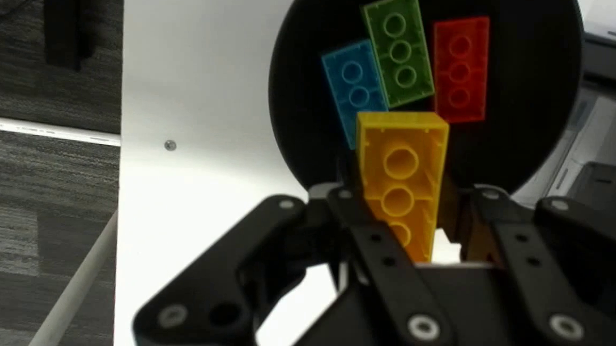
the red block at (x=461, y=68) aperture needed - 3 centimeters.
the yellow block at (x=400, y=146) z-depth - 15 centimeters.
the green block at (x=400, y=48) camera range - 23 centimeters.
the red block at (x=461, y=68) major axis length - 6 centimeters.
